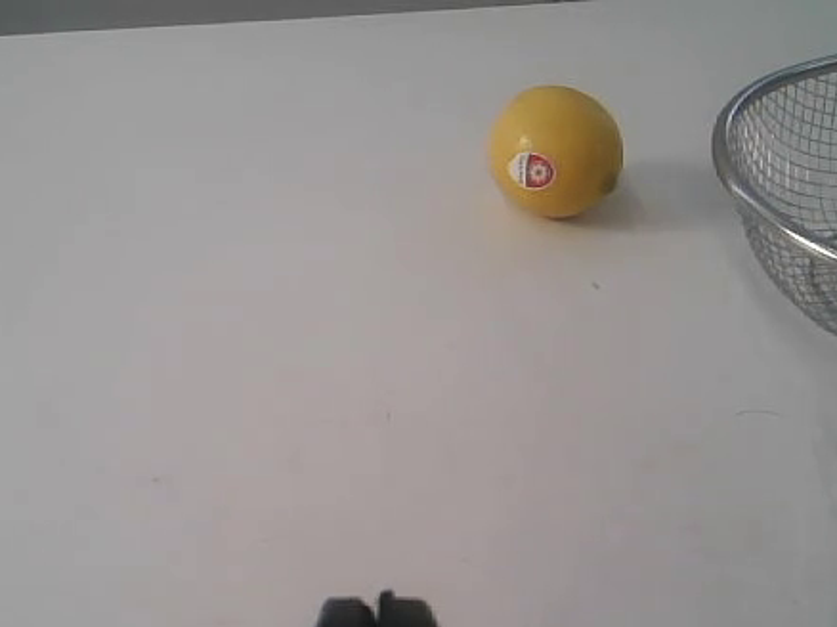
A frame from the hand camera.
What does the lemon @ (x=558, y=150) measure across in mm? 58
What's the depth to the lemon @ (x=558, y=150) in mm? 413
